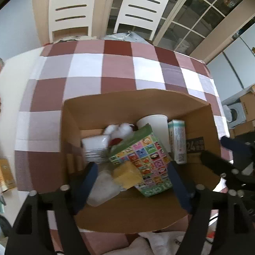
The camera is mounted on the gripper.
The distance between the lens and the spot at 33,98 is 9.5 in.
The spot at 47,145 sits 9.2 in from the camera.
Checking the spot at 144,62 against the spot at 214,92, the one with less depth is the spot at 144,62.
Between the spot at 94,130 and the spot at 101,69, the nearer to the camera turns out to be the spot at 94,130.
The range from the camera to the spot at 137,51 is 14.3 in.
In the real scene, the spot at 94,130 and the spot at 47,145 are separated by 4.9 in, point to point.
